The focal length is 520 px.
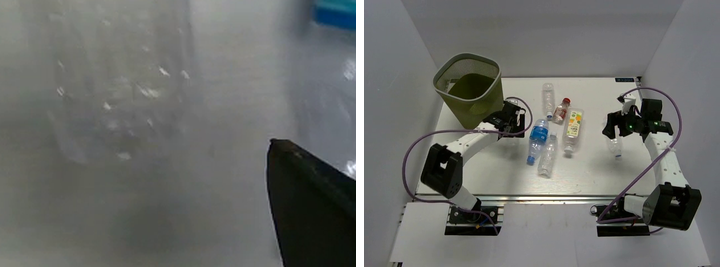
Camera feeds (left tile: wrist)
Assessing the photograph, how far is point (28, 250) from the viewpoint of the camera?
0.26 m

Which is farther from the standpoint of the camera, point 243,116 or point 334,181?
point 243,116

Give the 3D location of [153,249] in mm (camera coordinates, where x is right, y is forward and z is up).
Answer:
(-13, 267, -58)

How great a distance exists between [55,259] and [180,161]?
3.22 inches

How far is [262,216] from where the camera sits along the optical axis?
0.872 feet

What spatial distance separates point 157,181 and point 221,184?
31 millimetres

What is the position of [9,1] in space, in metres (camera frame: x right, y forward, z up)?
(-0.075, 0.224, 0.059)

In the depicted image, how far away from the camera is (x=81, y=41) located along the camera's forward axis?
0.23m

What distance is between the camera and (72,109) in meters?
0.24

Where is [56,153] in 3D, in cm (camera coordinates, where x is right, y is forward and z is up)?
(-5.8, 24.8, -0.9)

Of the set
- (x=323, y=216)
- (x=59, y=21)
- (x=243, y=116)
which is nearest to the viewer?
(x=323, y=216)

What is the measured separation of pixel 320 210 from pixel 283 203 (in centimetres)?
2.8

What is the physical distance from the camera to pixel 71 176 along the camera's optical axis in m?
0.25

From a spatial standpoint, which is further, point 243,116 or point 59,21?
point 243,116

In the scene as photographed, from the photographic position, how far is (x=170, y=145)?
0.823 ft

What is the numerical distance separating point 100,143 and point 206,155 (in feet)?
0.17

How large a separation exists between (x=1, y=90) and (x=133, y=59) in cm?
6.3

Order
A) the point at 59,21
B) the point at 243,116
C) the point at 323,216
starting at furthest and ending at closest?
the point at 243,116, the point at 59,21, the point at 323,216

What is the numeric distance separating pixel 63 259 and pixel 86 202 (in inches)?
1.34

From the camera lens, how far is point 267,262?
0.27 m

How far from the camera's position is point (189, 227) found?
26.5cm

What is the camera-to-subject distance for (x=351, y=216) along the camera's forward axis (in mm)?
93
